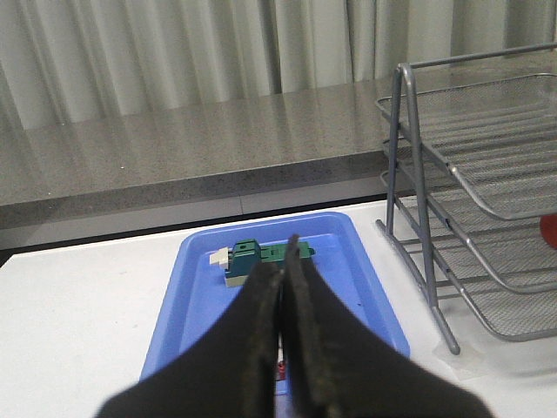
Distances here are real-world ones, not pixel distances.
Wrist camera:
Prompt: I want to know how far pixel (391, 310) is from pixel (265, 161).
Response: around 36.1 centimeters

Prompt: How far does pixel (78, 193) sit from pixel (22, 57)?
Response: around 64.7 centimeters

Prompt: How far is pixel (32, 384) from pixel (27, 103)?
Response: around 92.7 centimeters

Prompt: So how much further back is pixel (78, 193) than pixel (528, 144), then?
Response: around 23.8 centimeters

